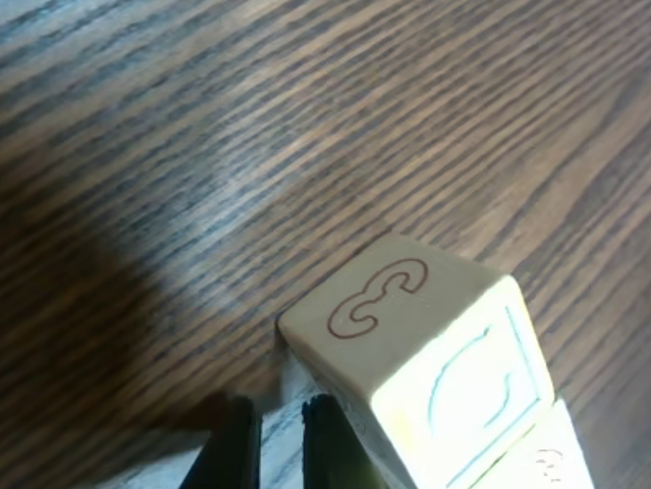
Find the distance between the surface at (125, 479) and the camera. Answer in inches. 3.6 inches
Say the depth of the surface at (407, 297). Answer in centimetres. 8.8 centimetres
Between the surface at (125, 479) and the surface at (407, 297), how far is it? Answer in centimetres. 5.8 centimetres
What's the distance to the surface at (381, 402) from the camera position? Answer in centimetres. 7.6 centimetres
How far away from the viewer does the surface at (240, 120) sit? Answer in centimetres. 8.6 centimetres
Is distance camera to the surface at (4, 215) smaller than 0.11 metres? yes
